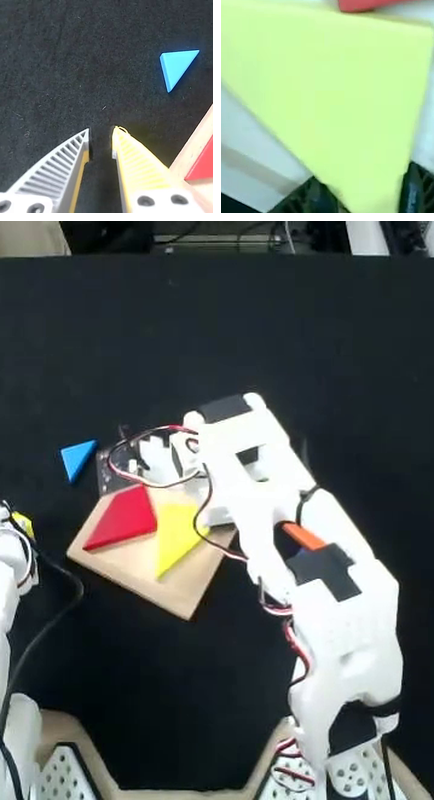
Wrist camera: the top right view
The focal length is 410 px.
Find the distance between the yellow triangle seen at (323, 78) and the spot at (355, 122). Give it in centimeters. About 1.5 cm.
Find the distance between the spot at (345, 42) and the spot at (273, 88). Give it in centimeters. About 2.4 cm.
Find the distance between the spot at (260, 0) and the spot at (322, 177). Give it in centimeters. About 5.3 cm.
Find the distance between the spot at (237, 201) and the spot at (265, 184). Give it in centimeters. About 1.1 cm.
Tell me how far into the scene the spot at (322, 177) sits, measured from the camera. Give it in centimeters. About 12.6 cm.
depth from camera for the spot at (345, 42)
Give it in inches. About 4.3 in.
